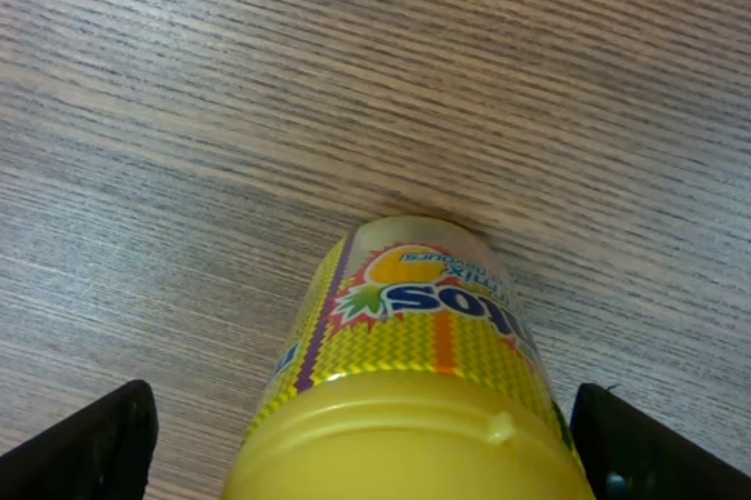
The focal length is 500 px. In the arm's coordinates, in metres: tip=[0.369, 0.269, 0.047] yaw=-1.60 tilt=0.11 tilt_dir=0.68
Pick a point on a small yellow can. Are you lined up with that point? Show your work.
Small yellow can: at (410, 414)
Going straight down, the gripper lands at: (377, 275)
Gap right in the image ≈ 0.008 m
Gap up in the image ≈ 0.020 m (as if seen from straight overhead; perspective puts the point's pixel below the landing spot)
Image right, in the arm's axes = (cos(yaw), sin(yaw)) = (cos(-1.60), sin(-1.60)) = (-0.029, -1.000)
Image up, in the arm's axes = (-sin(yaw), cos(yaw)) = (1.000, -0.029)
Move = gap right · image right + gap up · image up = 0.008 · (-0.029, -1.000) + 0.020 · (1.000, -0.029) = (0.020, -0.009) m
Target = tip + move = (0.369, 0.269) + (0.020, -0.009) = (0.389, 0.260) m
Distance to move = √(0.020² + (-0.009)²) = 0.022 m
Lined up (within 0.02 m)? 0.022 ≥ 0.02, so no
